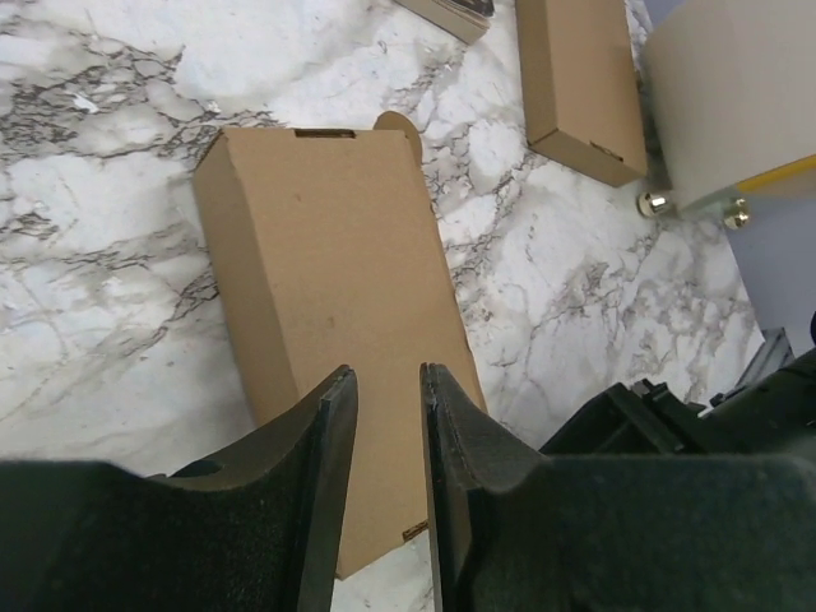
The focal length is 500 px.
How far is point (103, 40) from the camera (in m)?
0.220
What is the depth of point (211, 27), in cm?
25.2
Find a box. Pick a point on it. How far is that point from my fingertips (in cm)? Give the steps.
Where the fingertips would meet: at (388, 374), depth ≈ 14.9 cm
Box: at (319, 219), depth ≈ 20.7 cm
Ahead = object depth - fingertip depth = 20.7 - 14.9 = 5.8 cm
Right of the fingertips ≈ -3.1 cm
Down from the fingertips ≈ -5.7 cm
Straight-line distance = √(ahead² + right² + down²) = √(5.8² + (-3.1)² + (-5.7)²) = 8.7 cm
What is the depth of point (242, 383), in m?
0.228
